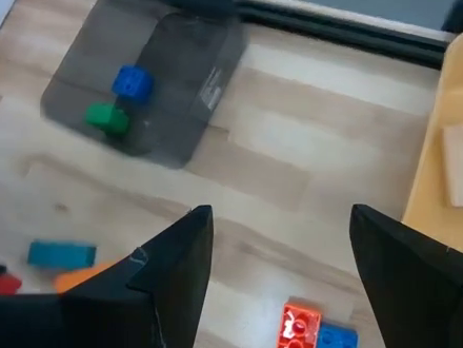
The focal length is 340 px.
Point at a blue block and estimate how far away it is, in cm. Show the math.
Position in the image: (337, 339)
Endpoints: (318, 339), (357, 339)
Size in the image = 357 - 318 = 39 px
Physical size: about 3.2 cm
Depth = focal length * physical size / size in the image = 340 * 3.2 / 39 = 27.9 cm
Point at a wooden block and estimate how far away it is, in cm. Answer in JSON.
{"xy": [461, 162], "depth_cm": 29.7}
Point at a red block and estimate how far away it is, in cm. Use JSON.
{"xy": [2, 284], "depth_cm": 29.7}
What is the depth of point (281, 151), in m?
0.351
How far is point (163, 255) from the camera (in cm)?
7.1
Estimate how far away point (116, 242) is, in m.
0.363
